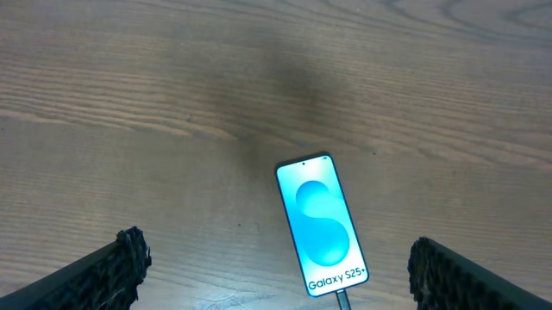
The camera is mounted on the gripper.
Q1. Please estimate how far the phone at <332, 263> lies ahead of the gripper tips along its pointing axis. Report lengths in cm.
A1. 16.5 cm.

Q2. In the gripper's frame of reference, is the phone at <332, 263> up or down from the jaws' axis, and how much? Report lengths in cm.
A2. 18.2 cm down.

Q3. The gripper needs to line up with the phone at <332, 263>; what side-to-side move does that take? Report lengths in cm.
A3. 6.3 cm right.

